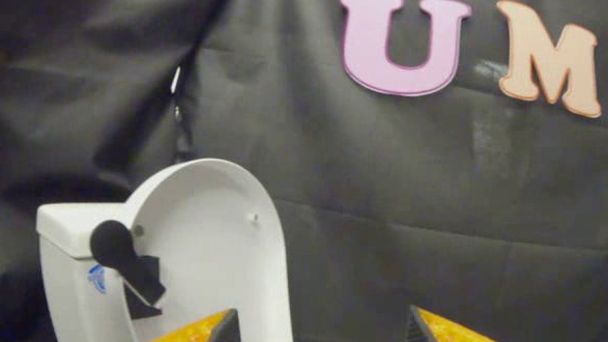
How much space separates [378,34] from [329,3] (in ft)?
0.565

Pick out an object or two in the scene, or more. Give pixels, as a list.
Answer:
- lid [218,245]
- tank [69,286]

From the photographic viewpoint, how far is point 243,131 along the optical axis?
2.668ft

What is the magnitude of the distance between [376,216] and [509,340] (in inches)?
22.40

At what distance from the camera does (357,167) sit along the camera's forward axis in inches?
30.84

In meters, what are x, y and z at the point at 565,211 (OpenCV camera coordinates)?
(0.678, 0.116, 0.690)

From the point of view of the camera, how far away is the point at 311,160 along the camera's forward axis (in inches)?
31.67

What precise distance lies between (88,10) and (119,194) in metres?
0.422

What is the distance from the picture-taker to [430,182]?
0.751 meters

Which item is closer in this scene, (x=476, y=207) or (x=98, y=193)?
(x=98, y=193)

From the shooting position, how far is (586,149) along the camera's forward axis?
0.685 metres

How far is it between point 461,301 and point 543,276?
0.810 feet

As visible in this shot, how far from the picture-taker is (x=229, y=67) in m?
0.826

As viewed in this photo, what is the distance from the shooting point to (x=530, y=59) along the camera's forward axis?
707 millimetres

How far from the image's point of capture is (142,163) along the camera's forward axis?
26.73 inches

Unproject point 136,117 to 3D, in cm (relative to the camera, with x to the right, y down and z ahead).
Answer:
(-35.2, -13.0, 64.3)

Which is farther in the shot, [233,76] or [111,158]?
[233,76]
